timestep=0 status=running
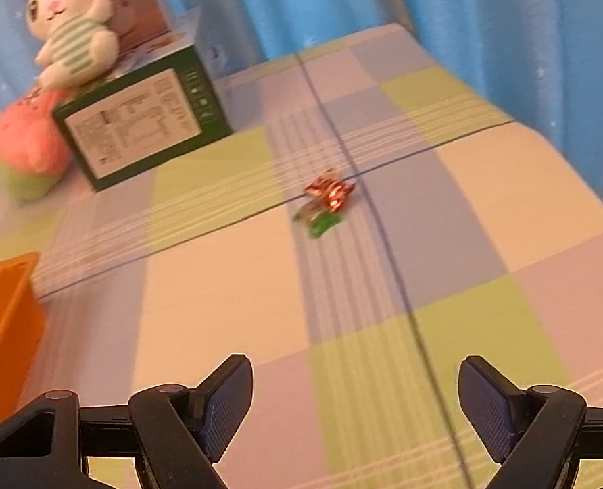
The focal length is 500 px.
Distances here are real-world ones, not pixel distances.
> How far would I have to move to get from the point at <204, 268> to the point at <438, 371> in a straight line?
23.3 cm
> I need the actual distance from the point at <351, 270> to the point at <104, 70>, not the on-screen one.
41.6 cm
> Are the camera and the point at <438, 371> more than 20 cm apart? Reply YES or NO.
YES
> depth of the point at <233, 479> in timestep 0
28.7 cm
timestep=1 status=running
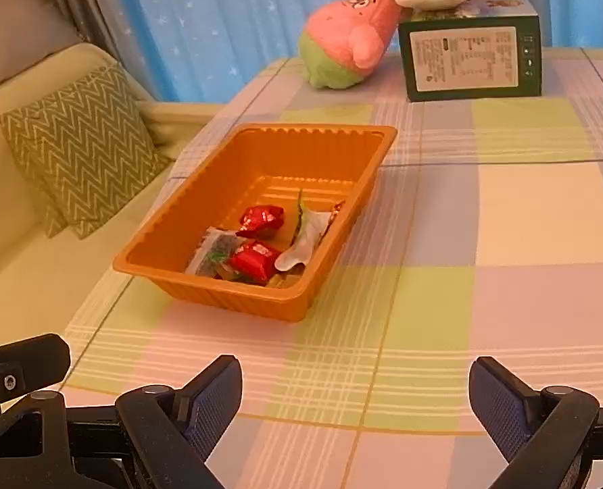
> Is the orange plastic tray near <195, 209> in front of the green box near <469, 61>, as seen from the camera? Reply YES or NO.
YES
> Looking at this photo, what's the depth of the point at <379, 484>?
31.8 cm
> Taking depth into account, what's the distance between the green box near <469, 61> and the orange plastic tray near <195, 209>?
43.0 cm
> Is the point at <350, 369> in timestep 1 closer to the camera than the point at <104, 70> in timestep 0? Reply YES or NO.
YES
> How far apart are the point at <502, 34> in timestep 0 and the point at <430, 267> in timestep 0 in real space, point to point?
64.3 cm
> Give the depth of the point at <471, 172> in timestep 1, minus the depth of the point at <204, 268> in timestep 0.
11.4 cm
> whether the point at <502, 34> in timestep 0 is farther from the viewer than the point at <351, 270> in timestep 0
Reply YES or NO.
YES
